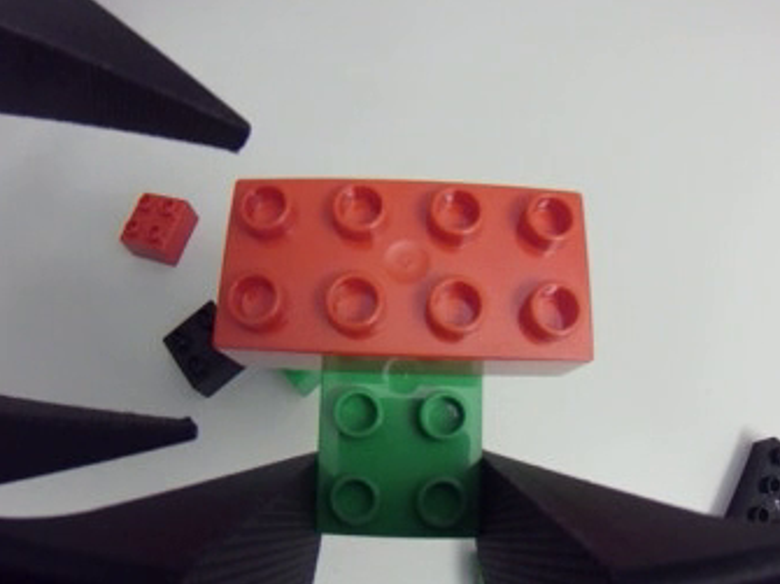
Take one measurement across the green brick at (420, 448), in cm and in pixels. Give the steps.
Physical size ~ 3.0 cm
Endpoints: (319, 446), (479, 450)
Apparent size = sqrt((479 - 319)**2 + (450 - 446)**2) = 160 px
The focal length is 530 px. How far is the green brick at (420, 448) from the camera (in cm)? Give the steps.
Distance from the camera = focal length * physical size / apparent size = 530 * 3.0 / 160 = 9.9 cm
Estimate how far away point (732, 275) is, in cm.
25.8
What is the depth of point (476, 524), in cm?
9.5
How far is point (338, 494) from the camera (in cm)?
9.5
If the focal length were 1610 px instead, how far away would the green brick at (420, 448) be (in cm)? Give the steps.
Distance from the camera = focal length * physical size / apparent size = 1610 * 3.0 / 160 = 30.2 cm
